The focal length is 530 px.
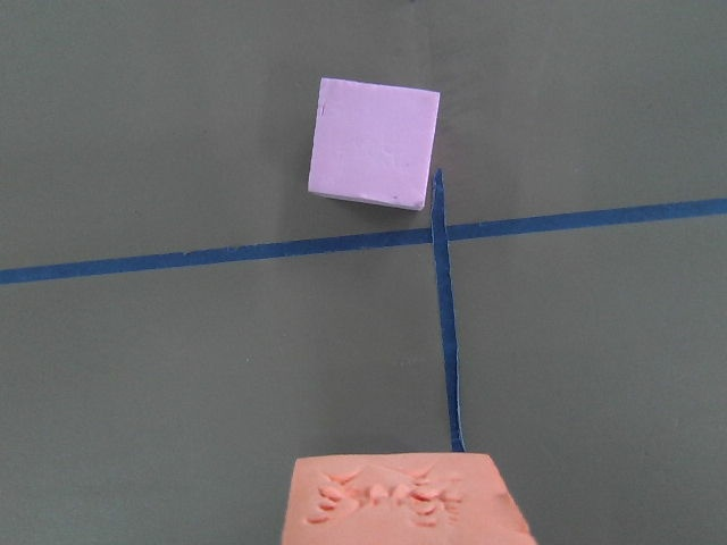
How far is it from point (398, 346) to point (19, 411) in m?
0.26

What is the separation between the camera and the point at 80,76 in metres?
0.34

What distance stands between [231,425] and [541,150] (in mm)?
266

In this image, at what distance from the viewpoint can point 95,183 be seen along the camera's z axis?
1.125 ft

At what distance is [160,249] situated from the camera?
13.55 inches

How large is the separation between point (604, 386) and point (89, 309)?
339mm

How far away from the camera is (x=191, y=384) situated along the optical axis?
351mm

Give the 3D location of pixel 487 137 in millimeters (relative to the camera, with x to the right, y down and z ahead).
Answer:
(77, -84, 325)

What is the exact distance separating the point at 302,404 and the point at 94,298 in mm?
155

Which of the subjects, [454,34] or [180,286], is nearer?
[454,34]

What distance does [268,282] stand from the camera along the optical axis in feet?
1.12

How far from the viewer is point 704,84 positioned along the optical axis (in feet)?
1.03

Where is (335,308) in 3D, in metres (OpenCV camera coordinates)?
(-0.018, 0.022, 0.340)

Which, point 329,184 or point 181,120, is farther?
point 181,120

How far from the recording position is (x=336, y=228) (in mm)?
336

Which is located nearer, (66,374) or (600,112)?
(600,112)

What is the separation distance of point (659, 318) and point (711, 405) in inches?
2.58

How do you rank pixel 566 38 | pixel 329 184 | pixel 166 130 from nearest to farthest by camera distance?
pixel 329 184, pixel 566 38, pixel 166 130

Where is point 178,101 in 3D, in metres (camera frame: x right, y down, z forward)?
(-0.117, -0.110, 0.335)

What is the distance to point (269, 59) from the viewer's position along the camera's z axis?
0.33 m

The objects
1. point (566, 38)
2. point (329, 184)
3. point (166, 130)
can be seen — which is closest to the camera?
point (329, 184)

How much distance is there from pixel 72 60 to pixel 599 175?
0.34 metres

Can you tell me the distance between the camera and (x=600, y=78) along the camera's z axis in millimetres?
317
